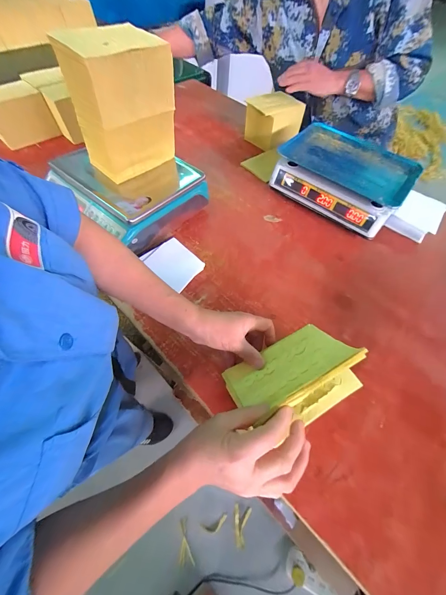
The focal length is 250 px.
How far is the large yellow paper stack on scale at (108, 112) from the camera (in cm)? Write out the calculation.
Edges: (117, 24), (117, 184)
Real size: about 32.7 cm
Size in the image = 184 - 24 = 160 px
Distance = focal length * real size / size in the image = 250 * 32.7 / 160 = 51.1 cm
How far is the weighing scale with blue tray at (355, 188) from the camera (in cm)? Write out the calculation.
Edges: (282, 144), (401, 205)
Real size: about 37.3 cm
Size in the image = sqrt((401 - 282)^2 + (205 - 144)^2) = 134 px
Distance = focal length * real size / size in the image = 250 * 37.3 / 134 = 69.6 cm
